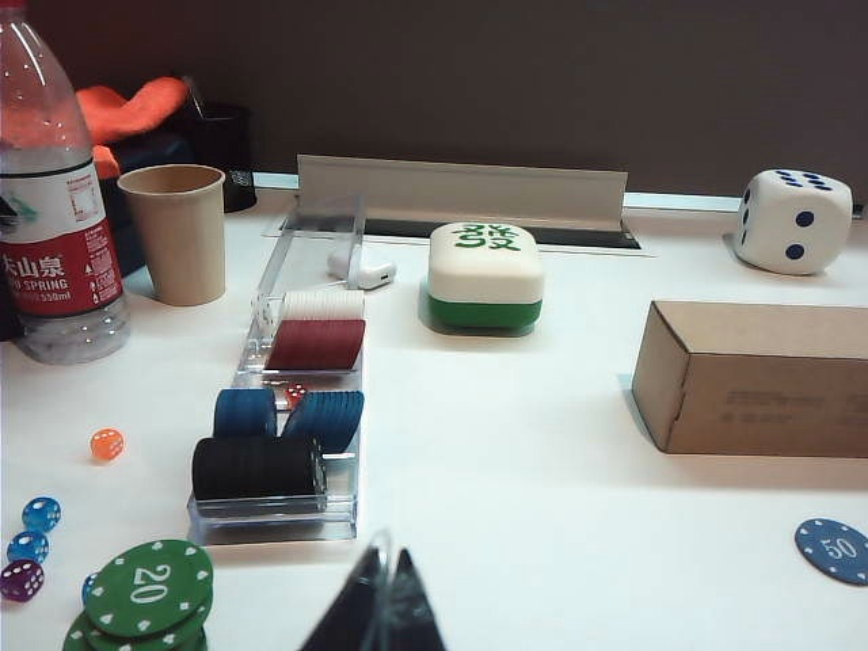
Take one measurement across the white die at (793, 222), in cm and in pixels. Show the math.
Physical size: about 10.1 cm
Opposite edges: (785, 272), (802, 171)
Size in the image = sqrt((802 - 785)^2 + (272 - 171)^2) = 102 px
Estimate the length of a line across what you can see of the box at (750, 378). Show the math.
Physical size: about 8.8 cm
Opposite edges: (749, 453), (752, 305)
Size in the image = sqrt((752 - 749)^2 + (453 - 305)^2) = 148 px
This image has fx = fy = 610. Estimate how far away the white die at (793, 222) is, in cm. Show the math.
Distance from the camera = focal length * physical size / size in the image = 610 * 10.1 / 102 = 60.4 cm
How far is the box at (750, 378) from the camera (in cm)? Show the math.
Distance from the camera = focal length * physical size / size in the image = 610 * 8.8 / 148 = 36.3 cm
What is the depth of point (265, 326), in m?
0.41
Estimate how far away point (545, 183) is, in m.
0.69
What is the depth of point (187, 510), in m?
0.28
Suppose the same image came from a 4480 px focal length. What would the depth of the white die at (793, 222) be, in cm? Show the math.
Distance from the camera = focal length * physical size / size in the image = 4480 * 10.1 / 102 = 443.6 cm
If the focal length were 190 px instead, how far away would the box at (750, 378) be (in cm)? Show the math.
Distance from the camera = focal length * physical size / size in the image = 190 * 8.8 / 148 = 11.3 cm
